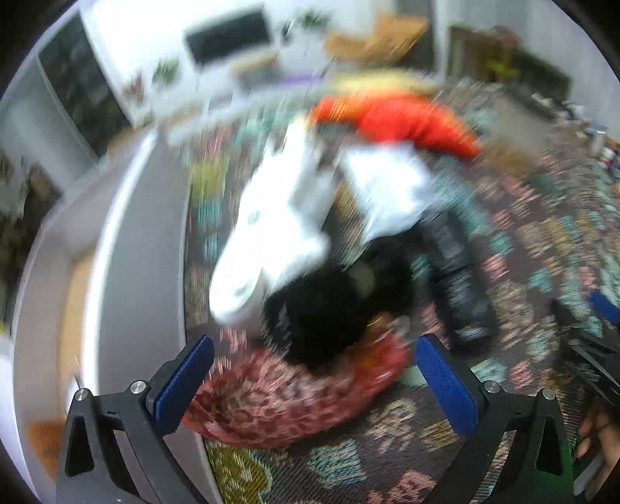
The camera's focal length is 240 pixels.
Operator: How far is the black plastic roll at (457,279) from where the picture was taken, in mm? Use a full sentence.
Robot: The black plastic roll at (457,279) appears at a camera distance of 140 millimeters.
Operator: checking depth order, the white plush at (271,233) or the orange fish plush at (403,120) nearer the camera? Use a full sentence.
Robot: Of the white plush at (271,233) and the orange fish plush at (403,120), nearest the camera position is the white plush.
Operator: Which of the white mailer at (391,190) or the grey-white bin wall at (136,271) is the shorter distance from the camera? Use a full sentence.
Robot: When the white mailer at (391,190) and the grey-white bin wall at (136,271) are compared by distance to the camera, the closer is the grey-white bin wall.
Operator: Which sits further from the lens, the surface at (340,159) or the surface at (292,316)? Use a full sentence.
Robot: Of the surface at (292,316) and the surface at (340,159), the camera is farther from the surface at (340,159).
